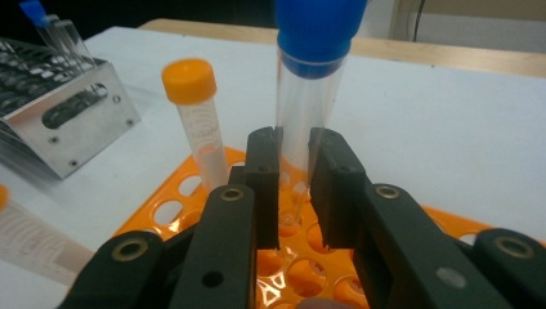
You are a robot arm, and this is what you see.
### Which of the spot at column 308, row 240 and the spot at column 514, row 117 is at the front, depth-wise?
spot at column 308, row 240

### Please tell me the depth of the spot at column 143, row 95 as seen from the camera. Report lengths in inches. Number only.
14.3

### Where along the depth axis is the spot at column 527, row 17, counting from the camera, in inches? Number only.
44.5

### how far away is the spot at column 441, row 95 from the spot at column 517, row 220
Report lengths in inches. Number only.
5.8

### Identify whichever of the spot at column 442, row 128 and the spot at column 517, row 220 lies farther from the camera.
spot at column 442, row 128

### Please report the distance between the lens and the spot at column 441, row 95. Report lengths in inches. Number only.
11.4

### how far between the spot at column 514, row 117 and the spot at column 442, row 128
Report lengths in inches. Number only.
2.6

